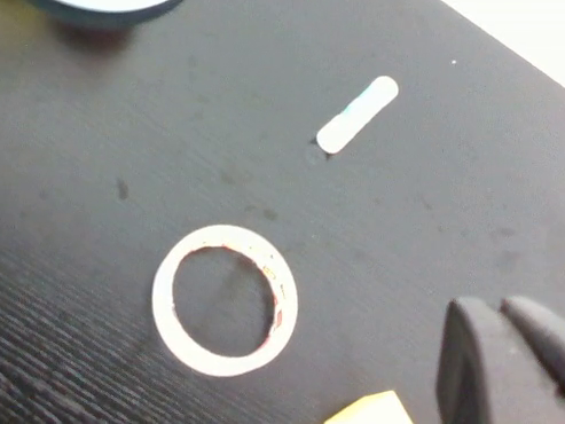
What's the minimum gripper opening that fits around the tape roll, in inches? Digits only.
3.6

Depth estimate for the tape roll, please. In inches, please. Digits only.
17.8

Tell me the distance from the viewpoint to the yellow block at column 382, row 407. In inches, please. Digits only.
16.4

